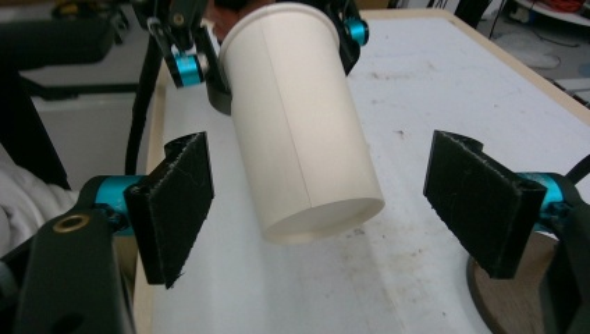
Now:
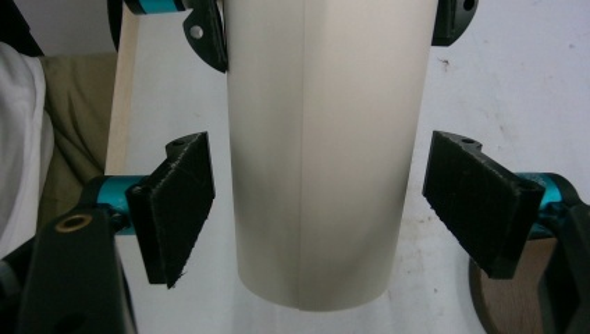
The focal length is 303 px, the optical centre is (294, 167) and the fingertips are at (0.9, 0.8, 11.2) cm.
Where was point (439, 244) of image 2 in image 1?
[435, 271]
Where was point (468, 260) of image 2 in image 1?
[465, 266]
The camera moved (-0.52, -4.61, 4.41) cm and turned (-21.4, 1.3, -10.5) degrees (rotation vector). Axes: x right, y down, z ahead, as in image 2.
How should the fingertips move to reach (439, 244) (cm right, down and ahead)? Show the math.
In image 1: (435, 271)
Lens distortion: small
Without the rotation = (435, 271) rotated by (21.4, -1.3, 10.5) degrees = (408, 175)
Disparity in y = 175 - 244 = -69 px
Pixels from centre = 175 - 167 = 8 px
Depth = (focal length * move down - pixels from centre * move ahead) / disparity = (303 * (-4.61) - 8 * 4.41) / (-69) = (-1396.83 - 35.28) / (-69) = -1432.11 / (-69) = 20.8 cm
Right of the camera = (x - centre x) * depth / focal length = (439 - 294) * 20.8 / 303 = 10.0 cm
Down from the camera = (y - centre y) * depth / focal length = (244 - 167) * 20.8 / 303 = 5.3 cm
From the fingertips = (right, down, depth) - fingertips = (10.0, 5.3, 20.8) - (0.9, 0.8, 11.2) = (9.1, 4.5, 9.6) cm
Would closing now pinch that exact spot? no
